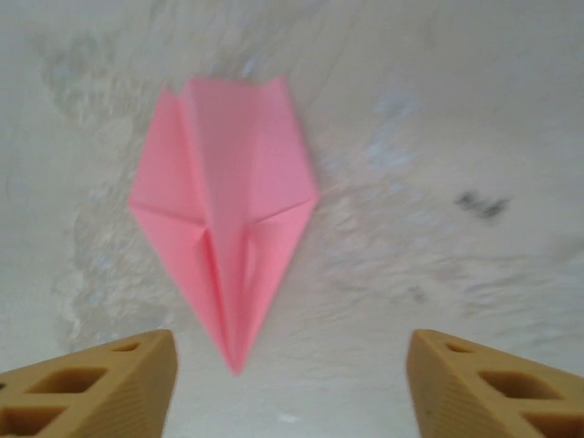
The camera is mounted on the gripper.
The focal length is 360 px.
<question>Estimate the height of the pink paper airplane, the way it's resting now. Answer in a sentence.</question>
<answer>As it sits, the pink paper airplane is 22 mm tall.</answer>
